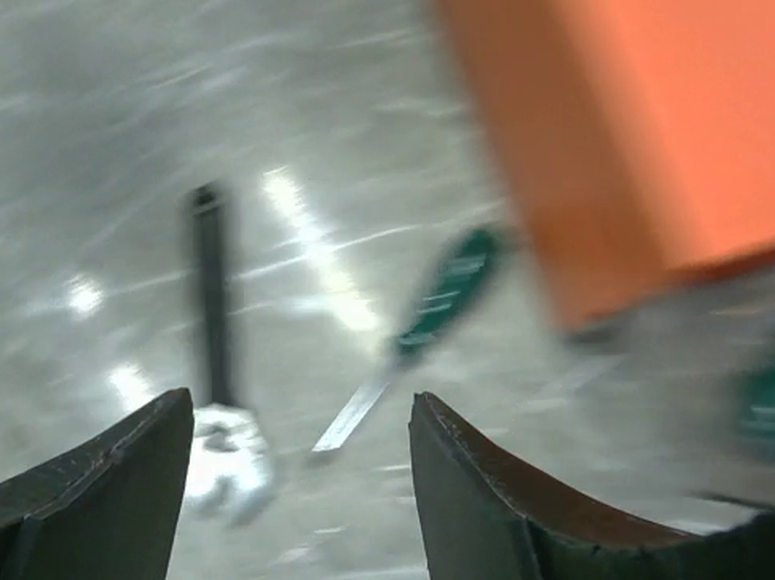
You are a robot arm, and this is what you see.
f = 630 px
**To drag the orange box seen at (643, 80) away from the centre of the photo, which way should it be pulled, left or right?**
right

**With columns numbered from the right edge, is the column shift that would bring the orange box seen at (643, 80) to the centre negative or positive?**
positive

